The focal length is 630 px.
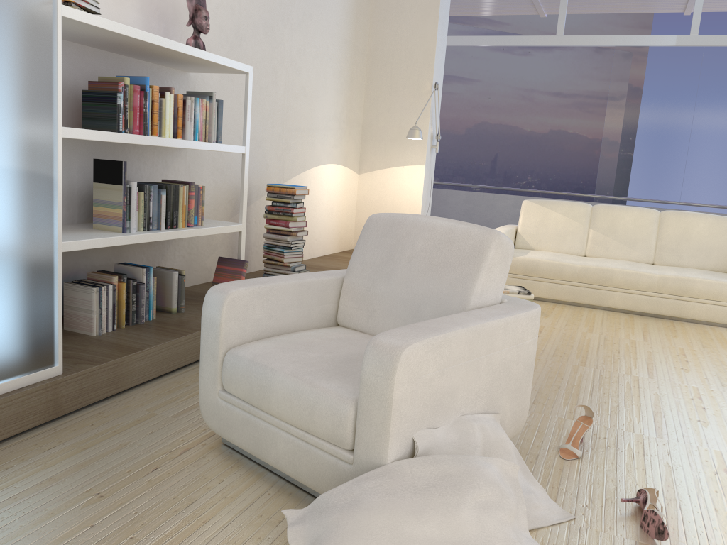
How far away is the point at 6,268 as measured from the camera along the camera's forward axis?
6.95ft

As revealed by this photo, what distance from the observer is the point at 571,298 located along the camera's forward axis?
5.34 meters

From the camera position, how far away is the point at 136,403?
8.50ft

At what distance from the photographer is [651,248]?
5.58 m

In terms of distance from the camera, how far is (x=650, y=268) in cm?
523

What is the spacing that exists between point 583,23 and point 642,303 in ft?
35.9

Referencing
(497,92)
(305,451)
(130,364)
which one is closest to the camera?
(305,451)

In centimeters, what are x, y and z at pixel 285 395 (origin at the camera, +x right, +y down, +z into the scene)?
(-24, 38, 196)

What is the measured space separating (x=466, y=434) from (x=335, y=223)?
4408mm

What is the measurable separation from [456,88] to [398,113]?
23.6 feet

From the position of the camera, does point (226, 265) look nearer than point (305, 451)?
No

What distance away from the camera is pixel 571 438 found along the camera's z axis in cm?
250

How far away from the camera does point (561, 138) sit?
1392 cm

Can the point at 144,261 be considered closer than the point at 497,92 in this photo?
Yes

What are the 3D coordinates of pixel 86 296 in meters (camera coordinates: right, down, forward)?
(-1.28, 0.11, 2.90)

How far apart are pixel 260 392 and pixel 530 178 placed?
12719 mm

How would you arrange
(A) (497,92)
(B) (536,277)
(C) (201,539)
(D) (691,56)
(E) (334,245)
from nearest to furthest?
(C) (201,539) → (B) (536,277) → (E) (334,245) → (D) (691,56) → (A) (497,92)

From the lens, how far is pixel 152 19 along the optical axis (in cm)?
353

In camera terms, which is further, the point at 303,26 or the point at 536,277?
the point at 536,277

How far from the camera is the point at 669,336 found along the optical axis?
4.50 m

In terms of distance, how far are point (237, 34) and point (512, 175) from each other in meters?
10.3

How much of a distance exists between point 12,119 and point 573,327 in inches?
148

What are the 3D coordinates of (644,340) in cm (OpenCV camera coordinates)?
(194, 47, 434)
